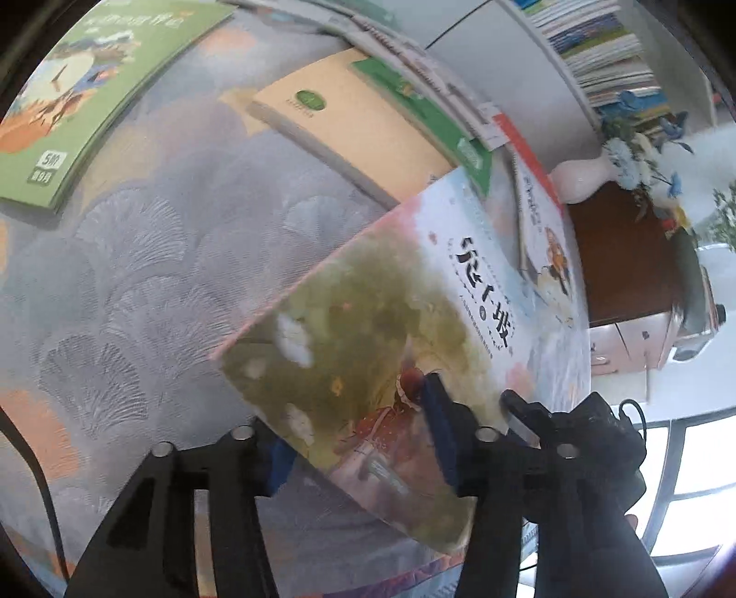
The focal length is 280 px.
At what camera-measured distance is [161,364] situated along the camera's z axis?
0.081 m

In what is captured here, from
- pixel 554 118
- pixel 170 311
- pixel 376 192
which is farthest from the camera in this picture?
pixel 554 118

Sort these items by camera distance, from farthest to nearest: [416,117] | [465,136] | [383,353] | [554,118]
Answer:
1. [554,118]
2. [465,136]
3. [416,117]
4. [383,353]

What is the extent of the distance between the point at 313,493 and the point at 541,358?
0.241 m

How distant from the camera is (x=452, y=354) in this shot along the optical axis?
148mm

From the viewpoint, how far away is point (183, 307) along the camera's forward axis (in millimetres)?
90

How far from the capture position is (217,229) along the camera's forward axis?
3.99 inches

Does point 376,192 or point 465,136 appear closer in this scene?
point 376,192

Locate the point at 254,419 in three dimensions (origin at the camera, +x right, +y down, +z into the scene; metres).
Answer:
(-0.038, 0.039, 0.087)

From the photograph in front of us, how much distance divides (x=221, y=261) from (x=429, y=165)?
0.500ft

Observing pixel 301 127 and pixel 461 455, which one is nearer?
pixel 461 455

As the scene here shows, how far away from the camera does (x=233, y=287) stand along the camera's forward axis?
0.335 ft

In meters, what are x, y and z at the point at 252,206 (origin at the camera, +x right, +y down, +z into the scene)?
(-0.049, -0.044, 0.112)

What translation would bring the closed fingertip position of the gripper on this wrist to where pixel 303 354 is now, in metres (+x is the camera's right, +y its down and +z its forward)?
(-0.022, -0.018, -0.030)

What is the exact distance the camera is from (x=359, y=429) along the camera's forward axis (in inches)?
4.15

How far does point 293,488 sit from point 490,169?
0.994ft

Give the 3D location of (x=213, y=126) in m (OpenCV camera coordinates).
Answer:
(-0.075, -0.090, 0.104)

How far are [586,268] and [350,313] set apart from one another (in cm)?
63.6

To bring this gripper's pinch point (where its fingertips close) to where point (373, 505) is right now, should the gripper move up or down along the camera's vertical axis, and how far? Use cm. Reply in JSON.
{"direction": "down", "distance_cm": 5.2}

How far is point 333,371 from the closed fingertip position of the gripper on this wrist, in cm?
2.9

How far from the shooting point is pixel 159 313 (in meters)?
0.084

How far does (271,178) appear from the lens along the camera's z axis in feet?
0.389

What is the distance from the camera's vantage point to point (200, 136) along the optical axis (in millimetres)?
100

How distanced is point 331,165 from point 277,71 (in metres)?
0.089

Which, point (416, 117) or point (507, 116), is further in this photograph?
point (507, 116)

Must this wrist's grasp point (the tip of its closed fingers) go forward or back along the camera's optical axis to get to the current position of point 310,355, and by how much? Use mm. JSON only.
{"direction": "back", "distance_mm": 28}

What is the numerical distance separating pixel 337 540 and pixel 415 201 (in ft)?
0.604
